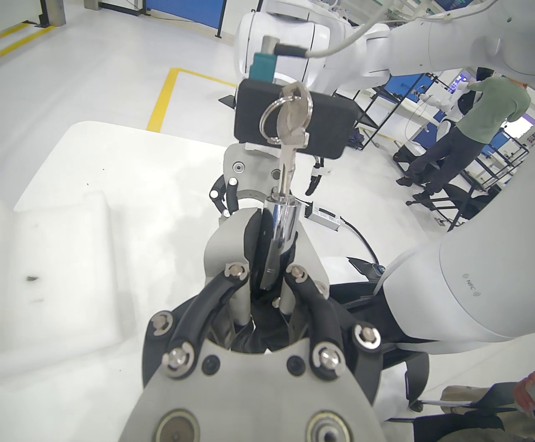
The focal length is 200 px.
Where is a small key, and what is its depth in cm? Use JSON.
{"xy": [294, 117], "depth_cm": 9.5}
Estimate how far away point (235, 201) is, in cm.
20.1
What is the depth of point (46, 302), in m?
0.257
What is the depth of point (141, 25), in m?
3.007
